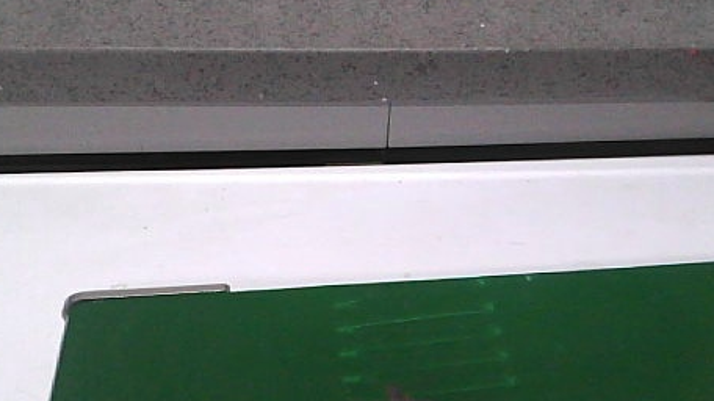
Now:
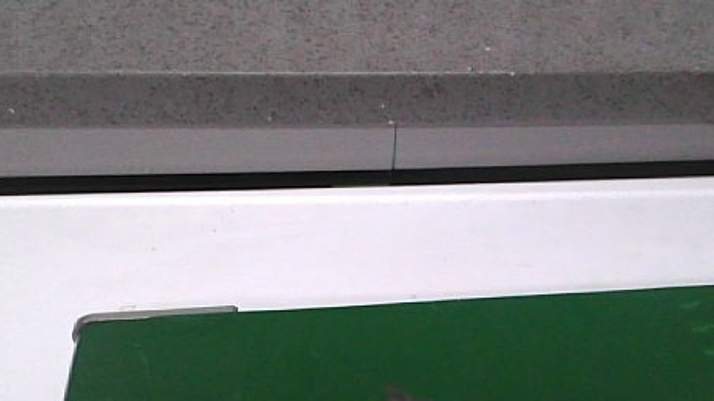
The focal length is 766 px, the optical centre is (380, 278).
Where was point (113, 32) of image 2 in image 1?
[102, 7]
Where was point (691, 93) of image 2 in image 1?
[686, 70]
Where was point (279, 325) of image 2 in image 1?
[271, 303]
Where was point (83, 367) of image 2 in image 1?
[74, 346]
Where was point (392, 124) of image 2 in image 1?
[385, 101]
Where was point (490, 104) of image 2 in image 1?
[485, 81]
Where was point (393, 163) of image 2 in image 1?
[387, 141]
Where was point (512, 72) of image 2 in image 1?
[507, 49]
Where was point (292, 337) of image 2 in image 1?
[284, 315]
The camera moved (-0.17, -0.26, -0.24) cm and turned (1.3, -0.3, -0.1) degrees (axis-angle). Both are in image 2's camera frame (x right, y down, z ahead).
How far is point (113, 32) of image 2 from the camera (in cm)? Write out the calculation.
Same point in image 1: (102, 7)
Lens distortion: small
Corrected for the turn = (102, 7) rotated by (-1.3, 0.3, 0.1) degrees = (109, 26)
Parallax in y = 26 - 32 = -6 px, too small to triangulate
Depth ≈ 53.0 cm
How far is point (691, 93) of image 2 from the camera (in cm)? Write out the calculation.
Same point in image 1: (686, 70)
Lens distortion: small
Corrected for the turn = (686, 70) rotated by (-1.3, 0.3, 0.1) degrees = (689, 89)
Parallax in y = 89 - 93 = -4 px, too small to triangulate
Depth ≈ 54.0 cm
